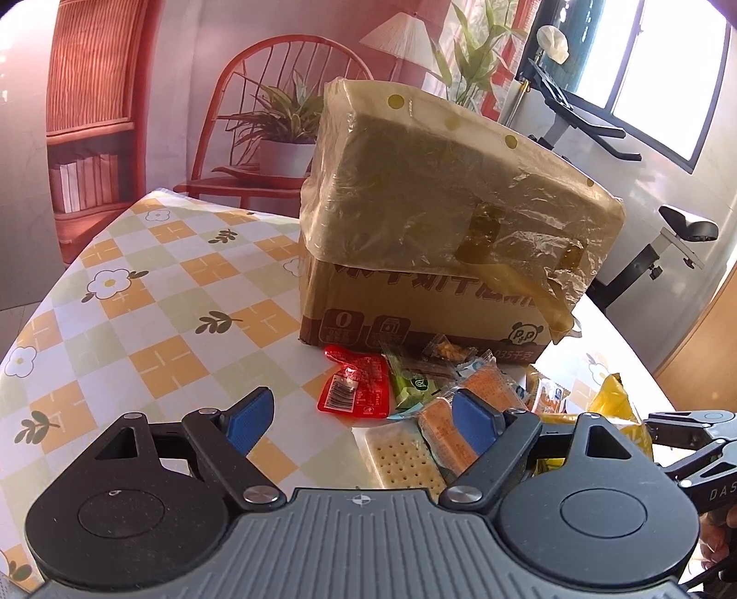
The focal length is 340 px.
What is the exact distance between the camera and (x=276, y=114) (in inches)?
24.21

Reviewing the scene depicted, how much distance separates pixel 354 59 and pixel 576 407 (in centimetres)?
76.8

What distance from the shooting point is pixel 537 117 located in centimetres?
127.7

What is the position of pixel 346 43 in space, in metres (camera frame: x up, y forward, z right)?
(0.572, 0.568, -0.031)

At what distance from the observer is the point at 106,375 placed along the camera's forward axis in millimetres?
228

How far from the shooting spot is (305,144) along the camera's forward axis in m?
0.695

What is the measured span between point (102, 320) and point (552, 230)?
429 mm

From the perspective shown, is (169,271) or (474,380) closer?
(474,380)

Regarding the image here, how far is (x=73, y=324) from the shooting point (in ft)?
0.823

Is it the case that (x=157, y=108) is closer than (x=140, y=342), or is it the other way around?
(x=140, y=342)

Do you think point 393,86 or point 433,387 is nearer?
point 393,86

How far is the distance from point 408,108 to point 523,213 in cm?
12.5

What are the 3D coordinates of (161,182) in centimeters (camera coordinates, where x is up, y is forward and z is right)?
(25.7, 56.7, -39.7)

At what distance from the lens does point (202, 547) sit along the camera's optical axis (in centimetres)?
4.3

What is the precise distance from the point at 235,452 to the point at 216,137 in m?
0.686

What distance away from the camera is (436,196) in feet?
0.764

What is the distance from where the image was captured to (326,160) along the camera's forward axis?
0.260 meters

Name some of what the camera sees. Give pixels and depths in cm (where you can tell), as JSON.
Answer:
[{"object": "green packet", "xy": [412, 385], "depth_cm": 29.5}, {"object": "exercise bike", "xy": [639, 267], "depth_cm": 87.1}, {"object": "cardboard box", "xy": [429, 300], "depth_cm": 29.7}, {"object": "checked flower-print cloth", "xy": [137, 322], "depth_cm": 28.2}, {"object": "orange packet", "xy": [484, 391]}, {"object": "chair backdrop", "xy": [276, 115], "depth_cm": 61.6}]
